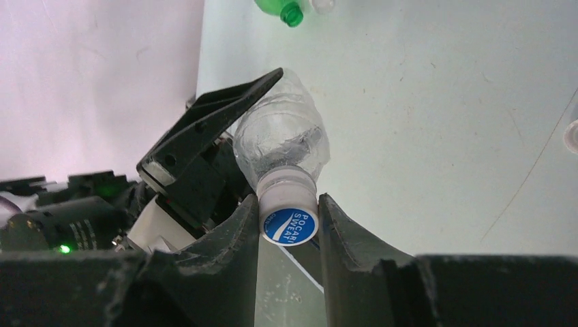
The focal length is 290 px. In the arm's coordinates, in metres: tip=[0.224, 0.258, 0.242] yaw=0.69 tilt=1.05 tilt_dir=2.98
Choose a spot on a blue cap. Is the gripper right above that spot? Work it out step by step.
Blue cap: pixel (290, 225)
Spot straight below the gripper: (465, 153)
Gap right in the picture ≈ 0.011 m, ignoring height (the point only appears left of the landing spot because of the viewpoint)
Gap up in the picture ≈ -0.008 m
Picture right, in the arm's axes = (cos(yaw), sin(yaw)) = (cos(0.69), sin(0.69)) = (0.771, 0.637)
Picture up, in the arm's axes = (-sin(yaw), cos(yaw)) = (-0.637, 0.771)
Move = gap right × picture right + gap up × picture up = 0.011 × (0.771, 0.637) + (-0.008) × (-0.637, 0.771) = (0.014, 0.001) m
Goal = tip + move = (0.224, 0.258) + (0.014, 0.001) = (0.238, 0.259) m
Distance to move = √(0.014² + 0.001²) = 0.014 m
Lined up (within 0.02 m)? 0.014 < 0.02, so yes
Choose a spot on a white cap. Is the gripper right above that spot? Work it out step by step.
White cap: pixel (285, 187)
Spot straight below the gripper: (465, 153)
Gap right in the picture ≈ 0.006 m, ignoring height (the point only appears left of the landing spot because of the viewpoint)
Gap up in the picture ≈ 0.009 m, ignoring height (the point only appears below the landing spot because of the viewpoint)
Picture right, in the arm's axes = (cos(yaw), sin(yaw)) = (cos(0.69), sin(0.69)) = (0.771, 0.637)
Picture up, in the arm's axes = (-sin(yaw), cos(yaw)) = (-0.637, 0.771)
Move = gap right × picture right + gap up × picture up = 0.006 × (0.771, 0.637) + 0.009 × (-0.637, 0.771) = (-0.001, 0.011) m
Goal = tip + move = (0.224, 0.258) + (-0.001, 0.011) = (0.223, 0.269) m
Distance to move = √((-0.001)² + 0.011²) = 0.011 m
Lined up (within 0.02 m)? 0.011 < 0.02, so yes
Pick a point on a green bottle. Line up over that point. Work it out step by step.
Green bottle: pixel (292, 20)
Spot straight below the gripper: (465, 153)
Gap right in the picture ≈ -0.230 m
Gap up in the picture ≈ 0.174 m
Picture right, in the arm's axes = (cos(yaw), sin(yaw)) = (cos(0.69), sin(0.69)) = (0.771, 0.637)
Picture up, in the arm's axes = (-sin(yaw), cos(yaw)) = (-0.637, 0.771)
Move = gap right × picture right + gap up × picture up = -0.230 × (0.771, 0.637) + 0.174 × (-0.637, 0.771) = (-0.288, -0.012) m
Goal = tip + move = (0.224, 0.258) + (-0.288, -0.012) = (-0.064, 0.246) m
Distance to move = √((-0.288)² + (-0.012)²) = 0.288 m
Lined up to begin with (within 0.02 m)? 0.288 ≥ 0.02, so no
